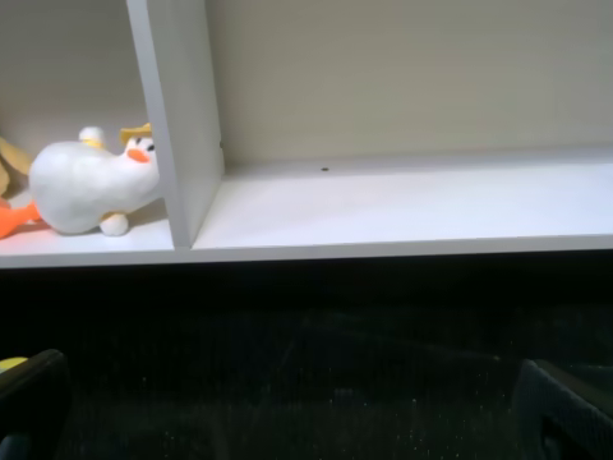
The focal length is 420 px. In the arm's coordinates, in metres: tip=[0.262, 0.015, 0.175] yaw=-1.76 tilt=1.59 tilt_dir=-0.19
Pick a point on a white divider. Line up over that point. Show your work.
White divider: pixel (167, 21)
Where the gripper would land: below the picture
Offset right in the picture ≈ -0.067 m
Offset up in the picture ≈ 0.245 m
Picture right, in the arm's axes = (cos(yaw), sin(yaw)) = (cos(-1.76), sin(-1.76)) = (-0.188, -0.982)
Picture up, in the arm's axes = (-sin(yaw), cos(yaw)) = (0.982, -0.188)
Move = offset right × picture right + offset up × picture up = -0.067 × (-0.188, -0.982) + 0.245 × (0.982, -0.188) = (0.253, 0.020) m
Goal = tip + move = (0.262, 0.015) + (0.253, 0.020) = (0.515, 0.035) m
Length of the move = √(0.253² + 0.020²) = 0.254 m
Lined up already (within 0.02 m)? 0.254 ≥ 0.02, so no
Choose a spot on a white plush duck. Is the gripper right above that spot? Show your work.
White plush duck: pixel (95, 184)
Where the gripper would land: below the picture
Offset right in the picture ≈ -0.147 m
Offset up in the picture ≈ 0.234 m
Picture right, in the arm's axes = (cos(yaw), sin(yaw)) = (cos(-1.76), sin(-1.76)) = (-0.188, -0.982)
Picture up, in the arm's axes = (-sin(yaw), cos(yaw)) = (0.982, -0.188)
Move = offset right × picture right + offset up × picture up = -0.147 × (-0.188, -0.982) + 0.234 × (0.982, -0.188) = (0.257, 0.100) m
Goal = tip + move = (0.262, 0.015) + (0.257, 0.100) = (0.519, 0.115) m
Length of the move = √(0.257² + 0.100²) = 0.276 m
Lined up (within 0.02 m)? 0.276 ≥ 0.02, so no
